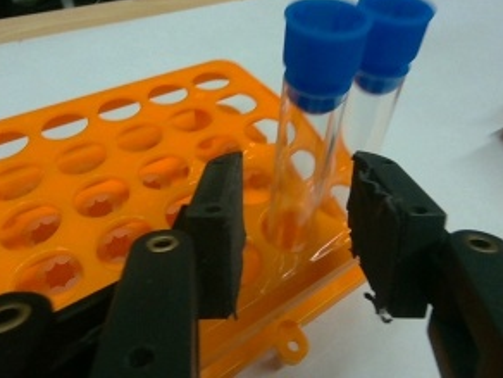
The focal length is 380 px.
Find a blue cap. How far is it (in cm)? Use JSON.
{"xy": [326, 76], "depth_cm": 7.1}
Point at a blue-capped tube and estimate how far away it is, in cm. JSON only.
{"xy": [333, 33], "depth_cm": 6.6}
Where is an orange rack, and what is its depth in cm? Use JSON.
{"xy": [33, 192], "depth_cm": 12.5}
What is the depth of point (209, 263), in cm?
7.5
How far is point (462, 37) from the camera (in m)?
0.343
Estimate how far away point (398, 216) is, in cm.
7.3
